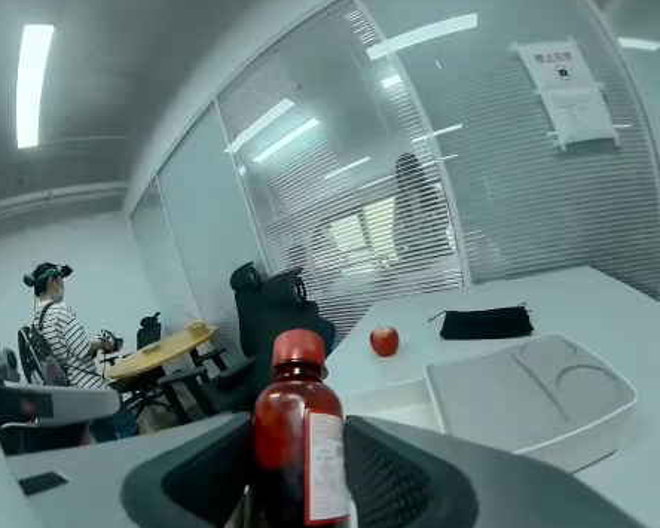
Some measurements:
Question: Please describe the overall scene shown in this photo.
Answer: The photo shows an indoor office-like room with glass partitions, horizontal blinds and bright ceiling lights. Various items rest on a white table in the foreground, and black office chairs stand nearby. On the left, a person in a striped shirt wearing a head-mounted device stands near a yellow table.

Question: distance from camera to point column 260, row 158, in meters? Number only.
Answer: 1.28

Question: Can you measure the bottle at column 298, row 448 to point column 125, row 332, in meters? Number only.
Answer: 3.07

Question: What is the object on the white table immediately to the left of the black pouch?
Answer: A red apple.

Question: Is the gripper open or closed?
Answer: Closed around a bottle.

Question: From where this photo was taken, how far away is the bottle at column 298, row 448, in meters? Number only.
Answer: 0.08

Question: Can you tell how far point column 185, row 296 is from the camera, in meters? Number only.
Answer: 1.92

